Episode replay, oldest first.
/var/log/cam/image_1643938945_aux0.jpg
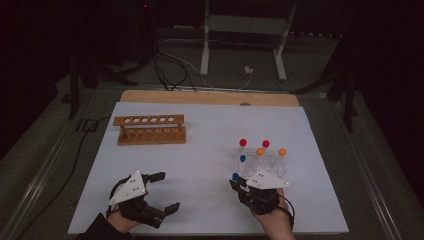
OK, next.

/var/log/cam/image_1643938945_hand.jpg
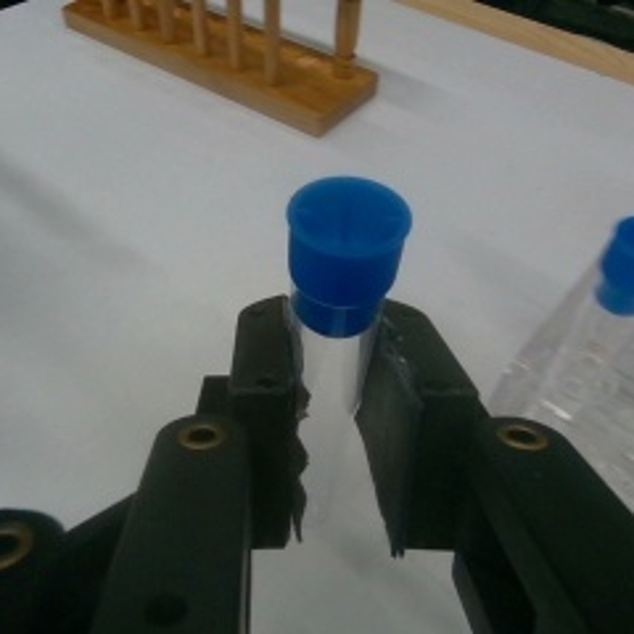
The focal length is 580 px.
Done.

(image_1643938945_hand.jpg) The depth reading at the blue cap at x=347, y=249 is 0.06 meters.
